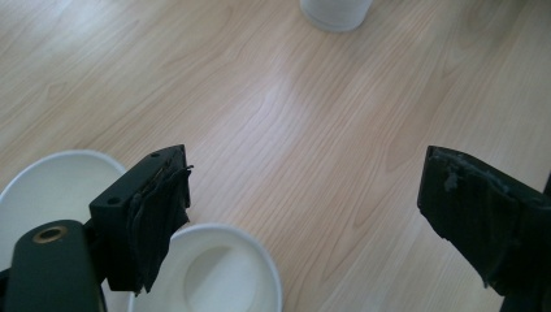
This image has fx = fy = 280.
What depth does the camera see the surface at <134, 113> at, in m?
0.248 metres
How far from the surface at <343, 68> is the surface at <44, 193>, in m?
0.282 metres
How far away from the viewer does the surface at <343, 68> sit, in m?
0.282 metres
